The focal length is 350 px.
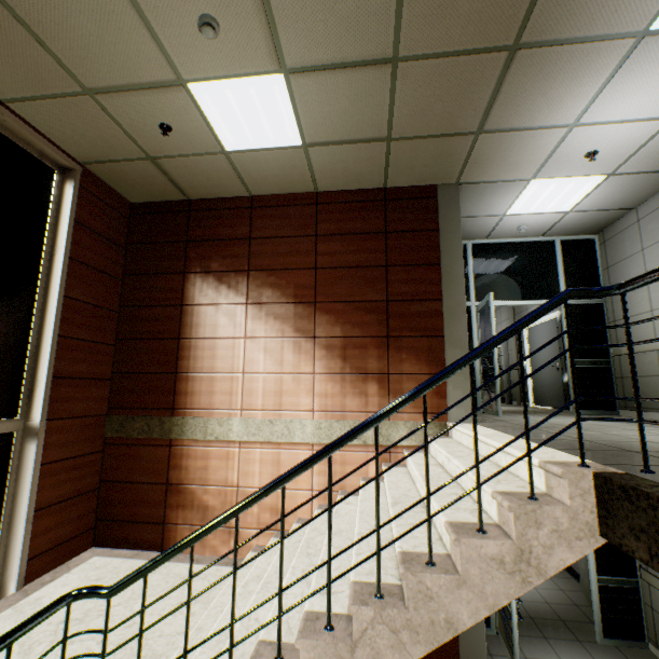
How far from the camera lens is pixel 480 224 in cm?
615

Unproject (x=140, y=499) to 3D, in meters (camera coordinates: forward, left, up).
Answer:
(4.67, 2.58, -2.33)

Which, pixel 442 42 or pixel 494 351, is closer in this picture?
pixel 442 42

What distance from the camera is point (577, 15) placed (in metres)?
2.73

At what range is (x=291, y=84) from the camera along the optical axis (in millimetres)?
3339

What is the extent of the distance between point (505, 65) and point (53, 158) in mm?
5113

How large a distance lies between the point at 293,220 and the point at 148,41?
8.41 ft

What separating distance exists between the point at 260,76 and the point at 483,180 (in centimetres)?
324

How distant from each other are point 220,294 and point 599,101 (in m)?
4.93

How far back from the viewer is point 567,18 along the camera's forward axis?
2.76 meters

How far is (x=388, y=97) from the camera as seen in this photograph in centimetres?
349

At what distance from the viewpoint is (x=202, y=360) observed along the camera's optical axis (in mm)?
4918

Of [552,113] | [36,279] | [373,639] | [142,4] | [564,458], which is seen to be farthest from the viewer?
[36,279]

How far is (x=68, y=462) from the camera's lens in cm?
427

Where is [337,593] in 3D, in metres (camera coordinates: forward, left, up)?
(2.16, -0.05, -1.66)

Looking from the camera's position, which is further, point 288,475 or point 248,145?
point 248,145

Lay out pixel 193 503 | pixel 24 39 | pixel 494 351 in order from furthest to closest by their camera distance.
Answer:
pixel 494 351
pixel 193 503
pixel 24 39

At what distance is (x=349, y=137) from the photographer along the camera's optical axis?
4.04 m

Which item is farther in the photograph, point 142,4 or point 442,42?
point 442,42

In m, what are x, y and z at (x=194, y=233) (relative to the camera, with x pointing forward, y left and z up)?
(5.28, 2.07, 1.47)

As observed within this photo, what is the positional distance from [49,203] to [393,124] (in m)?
4.27

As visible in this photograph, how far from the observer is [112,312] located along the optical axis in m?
5.06

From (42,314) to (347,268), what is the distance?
3.85 meters
